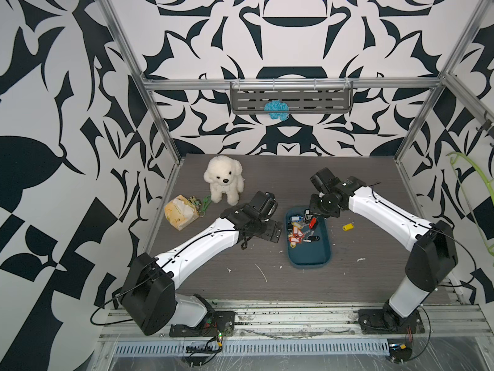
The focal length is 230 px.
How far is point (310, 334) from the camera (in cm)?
73.9
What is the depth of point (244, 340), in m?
0.724
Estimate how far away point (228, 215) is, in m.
0.582
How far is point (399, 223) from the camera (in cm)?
50.3
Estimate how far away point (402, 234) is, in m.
0.494
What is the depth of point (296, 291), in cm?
82.1
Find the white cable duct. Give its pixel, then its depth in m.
(348, 346), 0.721 m
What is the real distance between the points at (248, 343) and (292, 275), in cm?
25.1
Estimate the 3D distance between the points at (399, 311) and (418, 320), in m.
0.196
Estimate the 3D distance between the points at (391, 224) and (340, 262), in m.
0.437
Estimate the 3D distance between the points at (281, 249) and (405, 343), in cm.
48.7
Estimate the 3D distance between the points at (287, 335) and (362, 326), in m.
0.241
